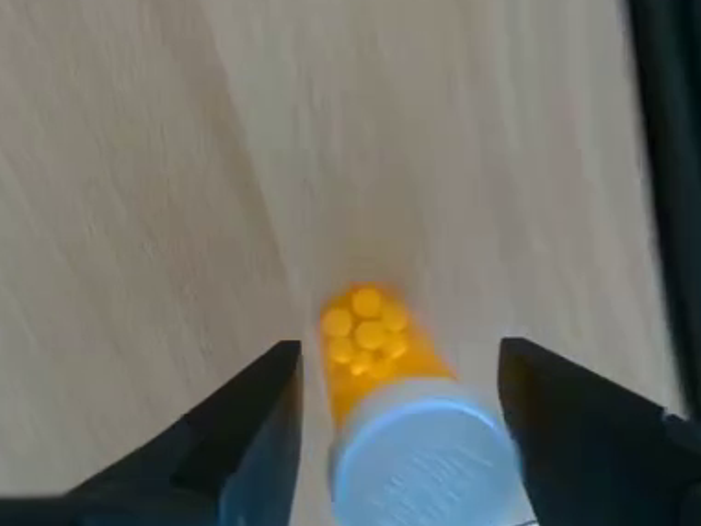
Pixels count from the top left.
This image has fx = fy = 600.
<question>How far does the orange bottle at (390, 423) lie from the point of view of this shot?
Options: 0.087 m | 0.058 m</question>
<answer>0.087 m</answer>
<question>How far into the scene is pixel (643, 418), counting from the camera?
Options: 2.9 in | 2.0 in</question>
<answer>2.9 in</answer>
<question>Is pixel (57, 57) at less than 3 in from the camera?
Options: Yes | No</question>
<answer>No</answer>
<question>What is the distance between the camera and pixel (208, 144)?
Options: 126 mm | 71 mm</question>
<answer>126 mm</answer>
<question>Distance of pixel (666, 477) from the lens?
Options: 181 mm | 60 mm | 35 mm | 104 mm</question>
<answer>60 mm</answer>
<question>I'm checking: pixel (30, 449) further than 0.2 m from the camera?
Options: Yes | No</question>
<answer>No</answer>
